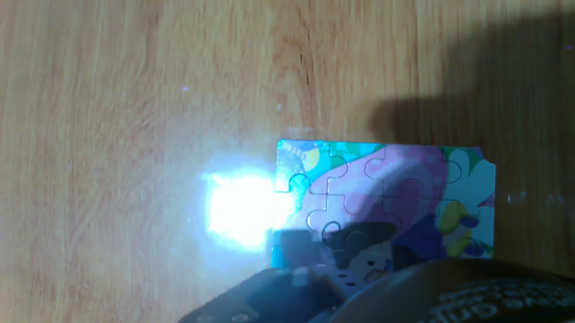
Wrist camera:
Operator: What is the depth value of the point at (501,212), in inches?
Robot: 8.9 inches
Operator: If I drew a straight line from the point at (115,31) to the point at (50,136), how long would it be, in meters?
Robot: 0.071 meters
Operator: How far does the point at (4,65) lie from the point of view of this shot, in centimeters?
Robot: 23.7 centimeters
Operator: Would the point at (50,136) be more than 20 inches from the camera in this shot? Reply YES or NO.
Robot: NO
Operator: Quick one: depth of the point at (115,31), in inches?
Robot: 9.3 inches
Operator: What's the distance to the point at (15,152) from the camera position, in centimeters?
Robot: 23.7 centimeters
